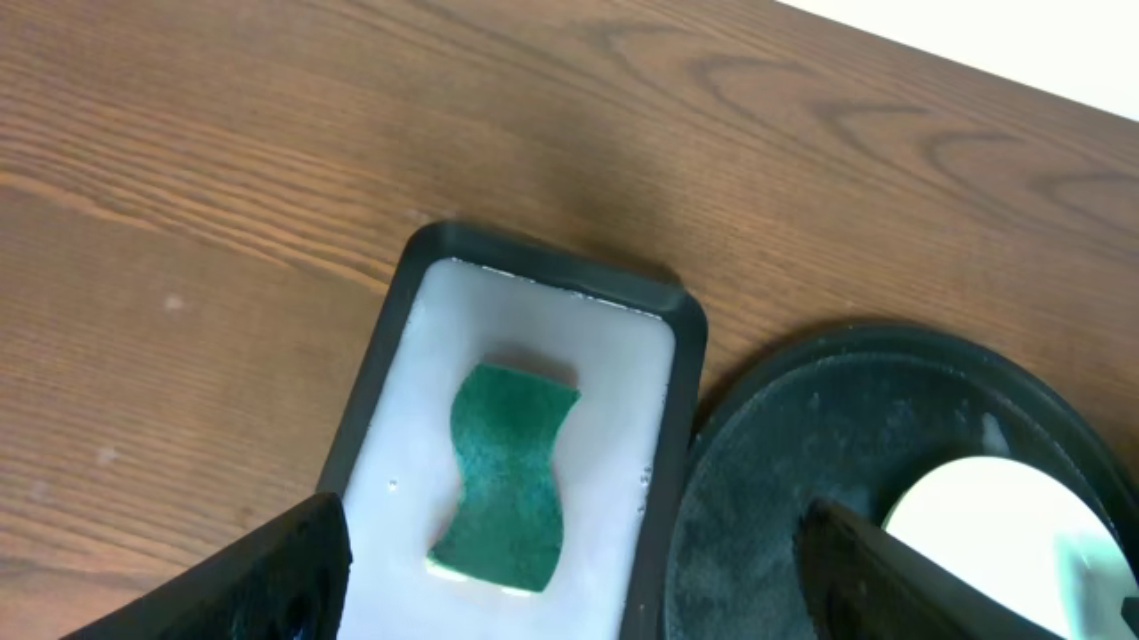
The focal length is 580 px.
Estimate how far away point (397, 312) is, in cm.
34.7
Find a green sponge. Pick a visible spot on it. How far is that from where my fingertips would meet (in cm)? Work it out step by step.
Where the fingertips would meet: at (567, 524), depth ~ 9.5 cm
Green sponge: at (500, 544), depth ~ 30.6 cm
Ahead = object depth - fingertip depth = 30.6 - 9.5 = 21.1 cm
Right of the fingertips ~ -3.7 cm
Down from the fingertips ~ 8.5 cm
Straight-line distance = sqrt(ahead**2 + right**2 + down**2) = sqrt(21.1**2 + (-3.7)**2 + 8.5**2) = 23.0 cm
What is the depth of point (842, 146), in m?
0.46
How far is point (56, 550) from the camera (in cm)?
30.0
